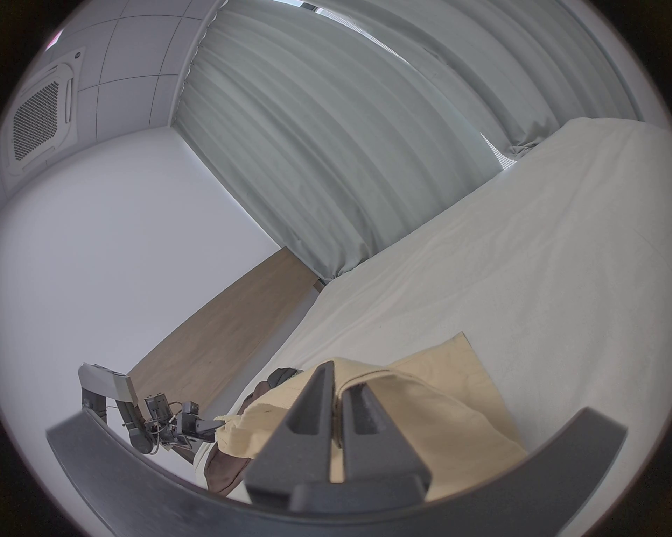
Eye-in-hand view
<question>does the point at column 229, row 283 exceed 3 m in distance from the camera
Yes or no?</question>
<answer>No.</answer>
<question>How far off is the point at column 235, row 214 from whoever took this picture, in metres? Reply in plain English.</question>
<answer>Approximately 1.35 m.</answer>
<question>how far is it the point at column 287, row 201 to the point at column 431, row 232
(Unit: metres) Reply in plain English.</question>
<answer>The distance is about 0.98 m.</answer>
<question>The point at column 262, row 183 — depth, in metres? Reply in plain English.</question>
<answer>Its depth is about 1.22 m.</answer>
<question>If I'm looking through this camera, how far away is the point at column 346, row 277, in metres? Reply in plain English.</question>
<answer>Somewhere near 1.22 m.</answer>
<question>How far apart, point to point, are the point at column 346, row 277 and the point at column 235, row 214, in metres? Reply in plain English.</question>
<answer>Estimated: 1.04 m.</answer>
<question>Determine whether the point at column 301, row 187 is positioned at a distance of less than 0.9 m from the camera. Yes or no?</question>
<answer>No.</answer>
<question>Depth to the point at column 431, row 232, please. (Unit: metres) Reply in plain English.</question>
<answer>Somewhere near 0.76 m.</answer>
